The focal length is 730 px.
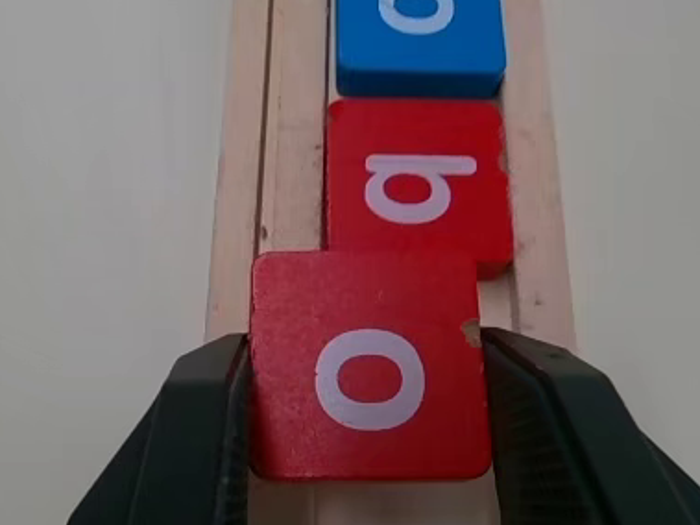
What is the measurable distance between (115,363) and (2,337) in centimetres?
2.0

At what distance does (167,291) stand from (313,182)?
32 millimetres

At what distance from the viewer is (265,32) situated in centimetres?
13.1

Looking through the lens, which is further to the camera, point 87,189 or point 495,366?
point 87,189

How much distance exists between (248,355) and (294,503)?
2.5 centimetres

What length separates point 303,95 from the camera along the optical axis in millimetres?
126

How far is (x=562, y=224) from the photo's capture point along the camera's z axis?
0.12m

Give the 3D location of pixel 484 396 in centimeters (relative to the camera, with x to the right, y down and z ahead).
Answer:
(1.7, 1.7, 9.1)

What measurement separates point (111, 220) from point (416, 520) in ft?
0.24

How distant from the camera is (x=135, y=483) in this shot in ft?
0.22

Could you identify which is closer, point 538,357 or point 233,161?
point 538,357

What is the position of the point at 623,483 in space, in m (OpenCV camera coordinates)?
(0.024, 0.020, 0.066)

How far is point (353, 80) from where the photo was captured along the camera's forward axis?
4.59 inches

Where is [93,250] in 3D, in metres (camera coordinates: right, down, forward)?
(-0.046, -0.002, 0.127)

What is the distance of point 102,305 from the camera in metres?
0.12

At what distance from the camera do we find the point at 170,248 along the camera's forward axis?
0.422 ft

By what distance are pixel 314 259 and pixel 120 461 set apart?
0.04 m

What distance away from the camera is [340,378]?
0.09m

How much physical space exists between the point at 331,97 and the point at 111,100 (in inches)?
1.78

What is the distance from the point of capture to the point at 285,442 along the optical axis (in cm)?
8.8
